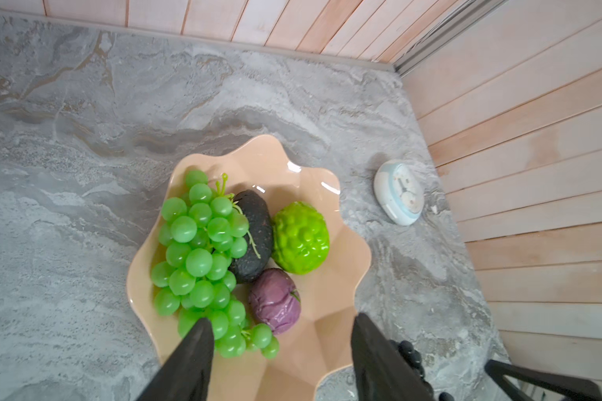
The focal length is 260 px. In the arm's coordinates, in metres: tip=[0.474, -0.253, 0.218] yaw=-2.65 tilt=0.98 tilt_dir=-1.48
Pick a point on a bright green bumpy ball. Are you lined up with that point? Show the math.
Bright green bumpy ball: at (301, 233)
Going straight down, the gripper lands at: (187, 316)
Gap right in the image ≈ 0.098 m
Gap up in the image ≈ 0.068 m
Image right, in the arm's axes = (cos(yaw), sin(yaw)) = (cos(-2.65), sin(-2.65)) = (-0.882, -0.472)
Image up, in the arm's axes = (-sin(yaw), cos(yaw)) = (0.472, -0.882)
Move = gap right * image right + gap up * image up = 0.098 * (-0.882, -0.472) + 0.068 * (0.472, -0.882) = (-0.054, -0.106) m
New position = tip + move = (0.474, -0.253) + (-0.054, -0.106) = (0.420, -0.359) m
Distance to move = sqrt((-0.054)^2 + (-0.106)^2) = 0.119 m
Lined up (within 0.02 m)? 0.119 >= 0.02, so no
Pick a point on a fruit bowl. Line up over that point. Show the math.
Fruit bowl: at (251, 380)
Going straight down, the gripper lands at: (187, 316)
Gap right in the image ≈ 0.071 m
Gap up in the image ≈ -0.053 m
Image right, in the arm's axes = (cos(yaw), sin(yaw)) = (cos(-2.65), sin(-2.65)) = (-0.882, -0.472)
Image up, in the arm's axes = (-sin(yaw), cos(yaw)) = (0.472, -0.882)
Move = gap right * image right + gap up * image up = 0.071 * (-0.882, -0.472) + (-0.053) * (0.472, -0.882) = (-0.088, 0.013) m
New position = tip + move = (0.474, -0.253) + (-0.088, 0.013) = (0.386, -0.240) m
Distance to move = sqrt((-0.088)^2 + 0.013^2) = 0.089 m
Lined up before moving (within 0.02 m)? 0.089 >= 0.02, so no
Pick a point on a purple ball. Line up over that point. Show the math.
Purple ball: at (275, 298)
Going straight down, the gripper lands at: (187, 316)
Gap right in the image ≈ 0.081 m
Gap up in the image ≈ 0.012 m
Image right, in the arm's axes = (cos(yaw), sin(yaw)) = (cos(-2.65), sin(-2.65)) = (-0.882, -0.472)
Image up, in the arm's axes = (-sin(yaw), cos(yaw)) = (0.472, -0.882)
Move = gap right * image right + gap up * image up = 0.081 * (-0.882, -0.472) + 0.012 * (0.472, -0.882) = (-0.066, -0.049) m
New position = tip + move = (0.474, -0.253) + (-0.066, -0.049) = (0.408, -0.302) m
Distance to move = sqrt((-0.066)^2 + (-0.049)^2) = 0.082 m
Lined up before moving (within 0.02 m)? 0.082 >= 0.02, so no
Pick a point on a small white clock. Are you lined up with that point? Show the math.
Small white clock: at (400, 196)
Going straight down, the gripper lands at: (187, 316)
Gap right in the image ≈ 0.345 m
Gap up in the image ≈ 0.163 m
Image right, in the arm's axes = (cos(yaw), sin(yaw)) = (cos(-2.65), sin(-2.65)) = (-0.882, -0.472)
Image up, in the arm's axes = (-sin(yaw), cos(yaw)) = (0.472, -0.882)
Move = gap right * image right + gap up * image up = 0.345 * (-0.882, -0.472) + 0.163 * (0.472, -0.882) = (-0.227, -0.307) m
New position = tip + move = (0.474, -0.253) + (-0.227, -0.307) = (0.247, -0.560) m
Distance to move = sqrt((-0.227)^2 + (-0.307)^2) = 0.382 m
Lined up (within 0.02 m)? 0.382 >= 0.02, so no
